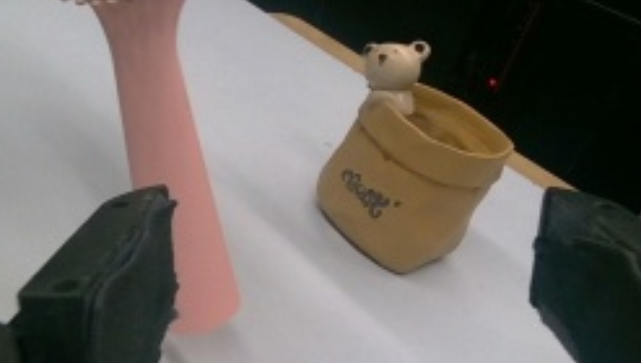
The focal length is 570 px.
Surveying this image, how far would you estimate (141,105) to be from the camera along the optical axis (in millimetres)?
177

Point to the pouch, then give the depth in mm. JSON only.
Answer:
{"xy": [411, 193], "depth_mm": 272}

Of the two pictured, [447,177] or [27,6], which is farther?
[27,6]

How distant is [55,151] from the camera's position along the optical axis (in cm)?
29.0

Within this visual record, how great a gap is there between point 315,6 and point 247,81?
44.35 inches

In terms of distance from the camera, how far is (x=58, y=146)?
295 mm

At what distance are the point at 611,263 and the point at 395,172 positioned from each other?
0.193m

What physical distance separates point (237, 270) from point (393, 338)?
3.02 inches

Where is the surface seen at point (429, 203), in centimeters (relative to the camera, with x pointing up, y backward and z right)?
(-1.1, -27.3, 5.2)

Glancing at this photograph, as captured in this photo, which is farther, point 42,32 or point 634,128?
point 634,128

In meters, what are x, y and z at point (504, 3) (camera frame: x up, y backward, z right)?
(0.524, -1.678, 0.541)

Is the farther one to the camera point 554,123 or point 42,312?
point 554,123

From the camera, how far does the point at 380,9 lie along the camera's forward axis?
1.692 m

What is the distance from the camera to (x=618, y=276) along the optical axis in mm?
79

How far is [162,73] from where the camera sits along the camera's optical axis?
178 mm

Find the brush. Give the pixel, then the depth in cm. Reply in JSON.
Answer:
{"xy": [151, 71], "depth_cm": 17.6}

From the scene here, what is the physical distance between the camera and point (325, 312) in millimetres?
255

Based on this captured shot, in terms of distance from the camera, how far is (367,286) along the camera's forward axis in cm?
28.0

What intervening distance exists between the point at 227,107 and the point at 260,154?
2.34 inches
